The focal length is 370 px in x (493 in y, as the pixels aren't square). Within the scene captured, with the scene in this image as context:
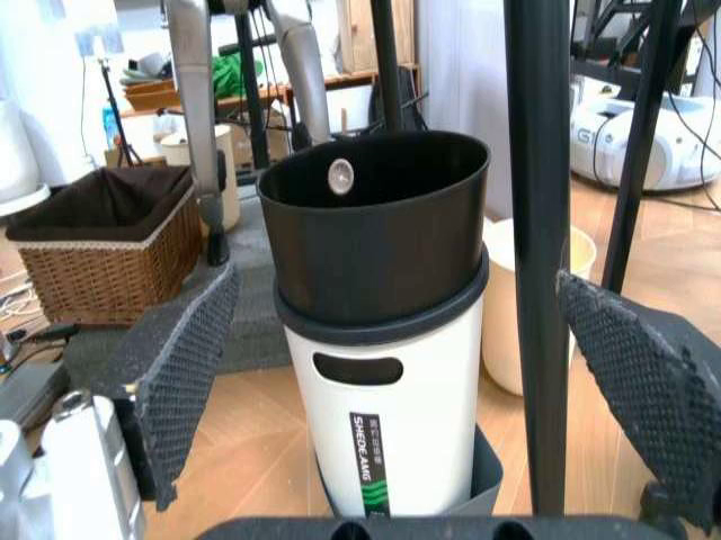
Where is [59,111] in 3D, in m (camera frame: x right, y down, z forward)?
(-1.863, -0.749, 2.260)

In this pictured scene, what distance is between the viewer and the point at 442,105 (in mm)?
1281

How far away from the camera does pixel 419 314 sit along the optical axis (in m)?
0.305

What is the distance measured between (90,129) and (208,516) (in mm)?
2384

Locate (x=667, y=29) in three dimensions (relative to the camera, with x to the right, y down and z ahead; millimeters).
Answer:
(566, -329, 654)

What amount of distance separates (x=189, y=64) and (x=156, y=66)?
1.463 m

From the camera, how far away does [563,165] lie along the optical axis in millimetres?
322

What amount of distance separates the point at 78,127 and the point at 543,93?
283.4cm

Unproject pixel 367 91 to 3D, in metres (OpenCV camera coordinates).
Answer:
(0.069, -0.811, 2.186)

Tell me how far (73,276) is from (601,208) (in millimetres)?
1810

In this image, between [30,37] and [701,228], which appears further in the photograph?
[30,37]

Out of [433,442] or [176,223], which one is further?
[176,223]

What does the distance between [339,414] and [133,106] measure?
7.383ft

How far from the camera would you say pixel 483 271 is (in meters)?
0.347

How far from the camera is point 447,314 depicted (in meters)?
0.307

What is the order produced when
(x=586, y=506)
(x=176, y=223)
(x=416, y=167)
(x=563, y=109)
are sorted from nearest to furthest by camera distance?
(x=563, y=109)
(x=416, y=167)
(x=586, y=506)
(x=176, y=223)

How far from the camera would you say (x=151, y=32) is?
7.213 feet

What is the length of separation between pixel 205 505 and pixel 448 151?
0.668 metres

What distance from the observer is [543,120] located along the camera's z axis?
11.95 inches

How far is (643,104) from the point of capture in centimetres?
71.3

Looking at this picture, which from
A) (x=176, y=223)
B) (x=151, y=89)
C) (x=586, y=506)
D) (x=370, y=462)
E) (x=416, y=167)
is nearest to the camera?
(x=370, y=462)

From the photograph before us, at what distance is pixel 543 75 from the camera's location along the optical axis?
294 mm

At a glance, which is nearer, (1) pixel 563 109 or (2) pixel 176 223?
(1) pixel 563 109
